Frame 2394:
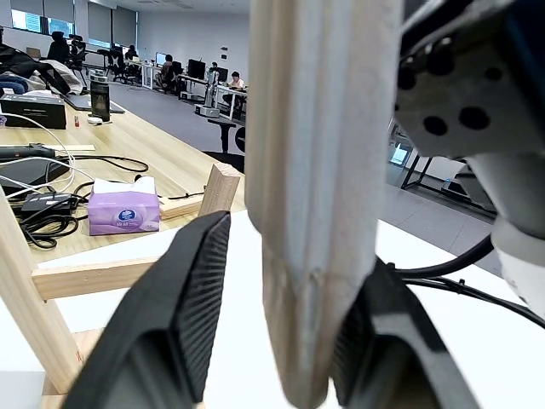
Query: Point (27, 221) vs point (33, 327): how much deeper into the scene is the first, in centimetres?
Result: 25.3
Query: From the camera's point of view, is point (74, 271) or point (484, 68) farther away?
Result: point (74, 271)
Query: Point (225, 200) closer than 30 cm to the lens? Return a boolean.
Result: true
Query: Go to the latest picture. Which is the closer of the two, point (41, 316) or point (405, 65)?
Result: point (405, 65)
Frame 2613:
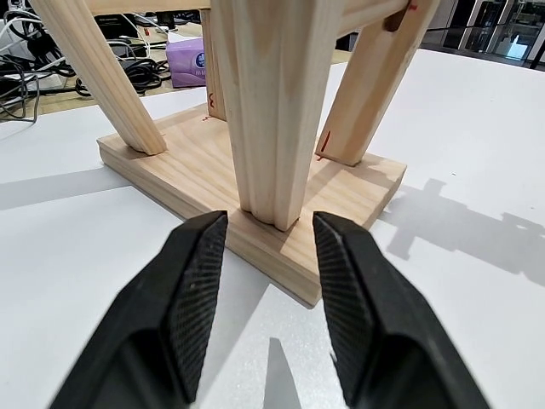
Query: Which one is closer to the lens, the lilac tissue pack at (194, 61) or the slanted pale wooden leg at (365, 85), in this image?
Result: slanted pale wooden leg
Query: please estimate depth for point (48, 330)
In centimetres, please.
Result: 12.6
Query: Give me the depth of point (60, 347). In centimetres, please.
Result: 12.1
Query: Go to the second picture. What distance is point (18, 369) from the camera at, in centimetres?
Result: 11.2
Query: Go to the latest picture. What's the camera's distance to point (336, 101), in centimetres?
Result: 20.0
